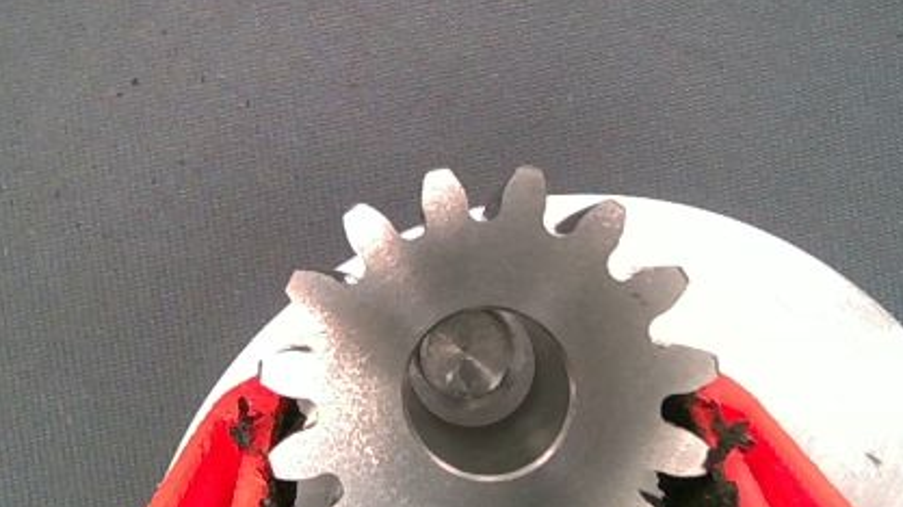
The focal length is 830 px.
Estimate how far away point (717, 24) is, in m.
0.14
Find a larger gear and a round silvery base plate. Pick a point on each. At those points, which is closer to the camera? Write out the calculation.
Larger gear: at (464, 315), depth ≈ 8.0 cm
Round silvery base plate: at (791, 328), depth ≈ 12.8 cm
Depths: 8.0 < 12.8
Closer: larger gear
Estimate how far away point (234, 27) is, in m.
0.13
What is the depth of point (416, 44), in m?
0.13
